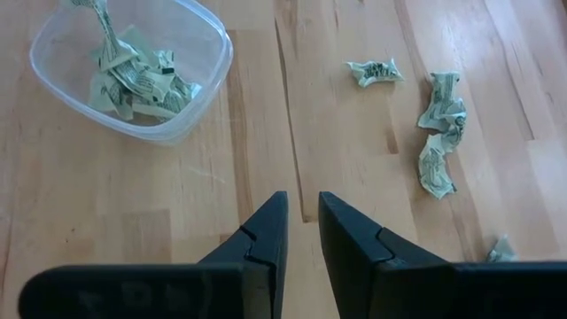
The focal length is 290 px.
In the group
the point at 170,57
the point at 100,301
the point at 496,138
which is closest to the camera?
the point at 100,301

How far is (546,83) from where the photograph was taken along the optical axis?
286 mm

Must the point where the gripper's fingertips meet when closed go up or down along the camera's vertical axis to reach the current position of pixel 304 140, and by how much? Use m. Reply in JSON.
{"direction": "up", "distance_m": 0.032}

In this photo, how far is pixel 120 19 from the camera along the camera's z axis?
0.561 feet

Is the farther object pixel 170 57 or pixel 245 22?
pixel 245 22

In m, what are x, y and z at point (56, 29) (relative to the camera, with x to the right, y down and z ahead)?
(-0.116, -0.067, 0.148)

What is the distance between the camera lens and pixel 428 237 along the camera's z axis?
219 millimetres

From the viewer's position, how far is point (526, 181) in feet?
0.824

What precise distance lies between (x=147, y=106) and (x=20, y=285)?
12.2cm

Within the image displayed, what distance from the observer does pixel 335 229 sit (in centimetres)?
8.2

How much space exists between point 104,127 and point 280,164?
0.121 meters

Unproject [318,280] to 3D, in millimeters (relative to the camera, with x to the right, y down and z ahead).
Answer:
(25, 82, 195)

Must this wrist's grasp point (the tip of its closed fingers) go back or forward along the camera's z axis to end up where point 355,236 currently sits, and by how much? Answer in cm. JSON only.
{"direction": "back", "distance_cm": 3.9}

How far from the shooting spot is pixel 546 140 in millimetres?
267

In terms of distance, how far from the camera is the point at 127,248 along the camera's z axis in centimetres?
17.6

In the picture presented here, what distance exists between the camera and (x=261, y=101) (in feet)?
0.719

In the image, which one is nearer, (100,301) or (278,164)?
(100,301)

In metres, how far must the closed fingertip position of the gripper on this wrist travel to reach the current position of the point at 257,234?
0.041

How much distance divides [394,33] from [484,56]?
9.6 cm

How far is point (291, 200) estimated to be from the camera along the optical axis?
0.205 metres

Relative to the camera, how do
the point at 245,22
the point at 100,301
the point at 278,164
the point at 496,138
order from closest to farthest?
the point at 100,301, the point at 278,164, the point at 245,22, the point at 496,138

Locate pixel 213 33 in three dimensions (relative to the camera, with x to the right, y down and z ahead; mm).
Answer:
(-39, -74, 169)

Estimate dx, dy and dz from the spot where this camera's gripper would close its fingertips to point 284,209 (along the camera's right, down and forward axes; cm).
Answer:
(-0.9, -0.3, -1.9)

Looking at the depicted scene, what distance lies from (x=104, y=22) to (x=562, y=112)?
1.285 ft

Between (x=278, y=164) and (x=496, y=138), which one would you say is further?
(x=496, y=138)

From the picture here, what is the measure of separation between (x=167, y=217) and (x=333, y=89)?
0.512 ft

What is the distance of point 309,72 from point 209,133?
0.311ft
